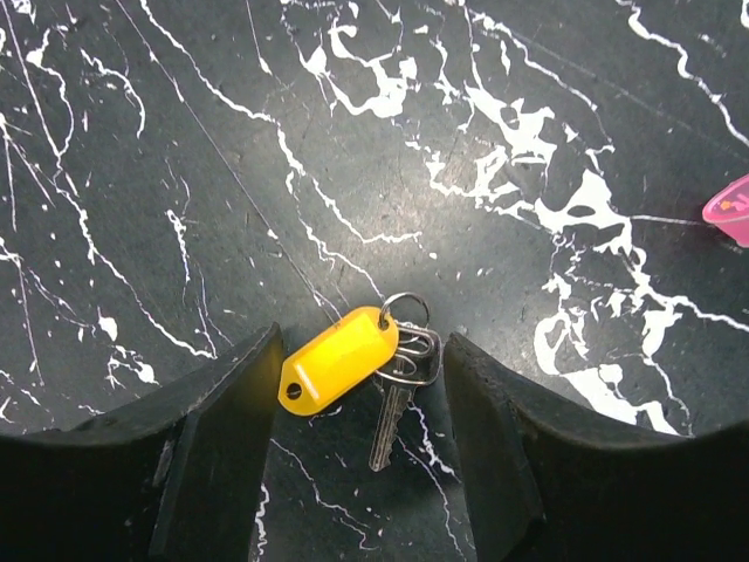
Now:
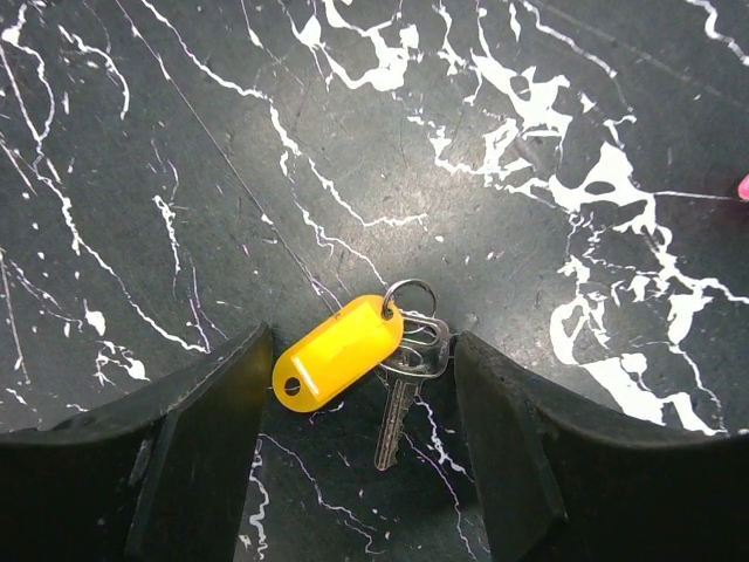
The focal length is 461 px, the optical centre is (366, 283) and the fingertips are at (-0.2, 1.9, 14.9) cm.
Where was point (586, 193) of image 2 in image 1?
[569, 216]
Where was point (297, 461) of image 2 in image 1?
[297, 462]
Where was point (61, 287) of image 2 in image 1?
[76, 294]
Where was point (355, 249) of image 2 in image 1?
[354, 264]
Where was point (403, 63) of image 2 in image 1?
[402, 92]
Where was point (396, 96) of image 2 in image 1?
[395, 123]
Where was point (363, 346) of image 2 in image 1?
[360, 354]
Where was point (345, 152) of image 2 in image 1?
[347, 173]
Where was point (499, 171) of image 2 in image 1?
[489, 194]
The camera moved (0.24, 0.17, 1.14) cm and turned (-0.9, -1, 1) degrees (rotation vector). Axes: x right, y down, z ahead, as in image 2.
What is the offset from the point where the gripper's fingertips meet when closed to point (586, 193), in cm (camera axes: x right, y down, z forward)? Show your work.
Match in image 1: (569, 216)
Lens distortion: small
Without the rotation = (569, 216) rotated by (0.9, 1, -1) degrees = (578, 204)
Shift in y = 204 - 193 = 11 px
Pixels from centre = 204 - 283 = -79 px
Depth = (focal length × move down - pixels from centre × move ahead) / shift = (461 × 0.17 - (-79) × 1.14) / 11 = (78.37 - (-90.06)) / 11 = 168.43 / 11 = 15.3 cm
Right of the camera = (x - centre x) × depth / focal length = (586 - 366) × 15.3 / 461 = 7.3 cm
Down from the camera = (y - centre y) × depth / focal length = (193 - 283) × 15.3 / 461 = -3.0 cm
From the fingertips = (right, down, depth) - fingertips = (7.3, -3.0, 15.3) - (-0.2, 1.9, 14.9) = (7.5, -4.9, 0.4) cm
Between the fingers? no
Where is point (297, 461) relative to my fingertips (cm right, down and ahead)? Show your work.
Match in image 1: (297, 462)
Lens distortion: small
Without the rotation = (297, 462) rotated by (0.9, 1, -1) degrees = (309, 454)
Shift in x = 309 - 297 = 12 px
Pixels from centre = 309 - 366 = -57 px
Depth = (focal length × move right - pixels from centre × move ahead) / shift = (461 × 0.24 - (-57) × 1.14) / 12 = (110.64 - (-64.98)) / 12 = 175.62 / 12 = 14.6 cm
Right of the camera = (x - centre x) × depth / focal length = (297 - 366) × 14.6 / 461 = -2.2 cm
Down from the camera = (y - centre y) × depth / focal length = (461 - 283) × 14.6 / 461 = 5.6 cm
From the fingertips = (right, down, depth) - fingertips = (-2.2, 5.6, 14.6) - (-0.2, 1.9, 14.9) = (-2.0, 3.7, -0.3) cm
Between the fingers? no
